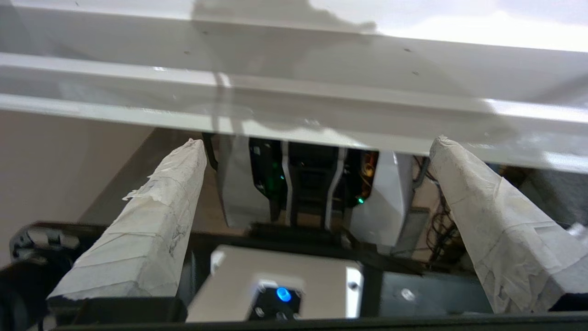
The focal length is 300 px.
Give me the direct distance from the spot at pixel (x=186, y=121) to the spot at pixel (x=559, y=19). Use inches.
approx. 16.6 in

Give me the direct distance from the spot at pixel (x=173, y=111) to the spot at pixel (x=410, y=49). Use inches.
approx. 11.3 in

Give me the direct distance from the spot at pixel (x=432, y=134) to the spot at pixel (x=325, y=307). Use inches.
approx. 9.6 in

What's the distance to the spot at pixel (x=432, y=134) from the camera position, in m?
approx. 0.252 m

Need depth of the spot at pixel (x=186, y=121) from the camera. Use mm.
approx. 268 mm

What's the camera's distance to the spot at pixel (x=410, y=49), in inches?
approx. 14.3 in

